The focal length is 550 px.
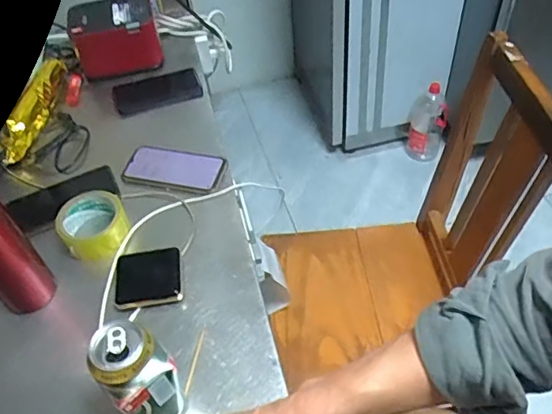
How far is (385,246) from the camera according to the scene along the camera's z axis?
46.58 inches

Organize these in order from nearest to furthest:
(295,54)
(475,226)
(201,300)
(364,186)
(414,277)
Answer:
1. (201,300)
2. (475,226)
3. (414,277)
4. (364,186)
5. (295,54)

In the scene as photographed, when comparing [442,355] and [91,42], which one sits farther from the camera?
[91,42]

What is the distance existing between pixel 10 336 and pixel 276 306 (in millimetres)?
469

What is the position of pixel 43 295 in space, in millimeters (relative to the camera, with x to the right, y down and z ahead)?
(-333, 126, 779)

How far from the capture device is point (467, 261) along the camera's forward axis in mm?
1034

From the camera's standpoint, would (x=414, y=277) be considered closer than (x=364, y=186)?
Yes

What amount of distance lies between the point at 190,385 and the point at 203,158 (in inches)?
15.35

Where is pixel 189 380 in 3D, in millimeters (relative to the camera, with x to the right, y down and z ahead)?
(-106, 214, 673)

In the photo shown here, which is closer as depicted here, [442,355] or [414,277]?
[442,355]

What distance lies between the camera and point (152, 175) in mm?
902

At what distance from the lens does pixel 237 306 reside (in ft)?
2.419

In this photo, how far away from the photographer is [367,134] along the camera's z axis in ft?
6.471

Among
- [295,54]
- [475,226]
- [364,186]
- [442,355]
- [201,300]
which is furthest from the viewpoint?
[295,54]

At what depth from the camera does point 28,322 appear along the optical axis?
0.819 m

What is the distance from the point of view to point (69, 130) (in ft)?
3.306

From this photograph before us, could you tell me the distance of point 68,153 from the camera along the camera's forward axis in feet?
3.195

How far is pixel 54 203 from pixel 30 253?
516 millimetres

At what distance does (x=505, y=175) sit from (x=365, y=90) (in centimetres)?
101.1

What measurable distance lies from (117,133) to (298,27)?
1.412 m

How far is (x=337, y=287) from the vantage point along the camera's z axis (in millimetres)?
1123

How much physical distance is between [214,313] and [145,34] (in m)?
0.608

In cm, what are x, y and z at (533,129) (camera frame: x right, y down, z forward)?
(34.7, -10.5, 73.4)
